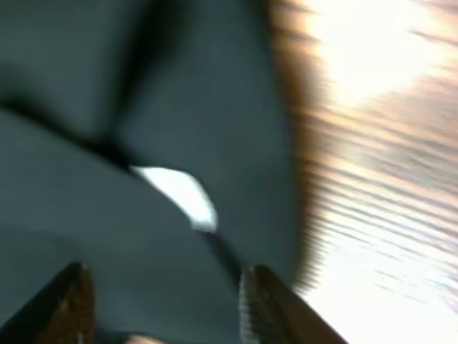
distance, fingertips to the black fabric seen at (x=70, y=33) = 12.2 centimeters
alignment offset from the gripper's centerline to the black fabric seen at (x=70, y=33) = 3.9 centimeters to the left, 2.5 centimeters up
